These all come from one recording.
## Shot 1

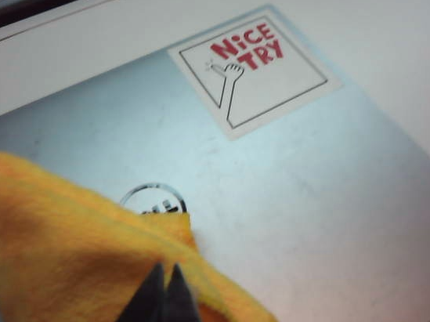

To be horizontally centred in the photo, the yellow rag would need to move right.
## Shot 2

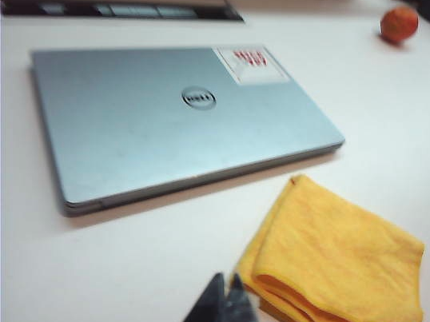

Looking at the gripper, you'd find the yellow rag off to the right in this shot.
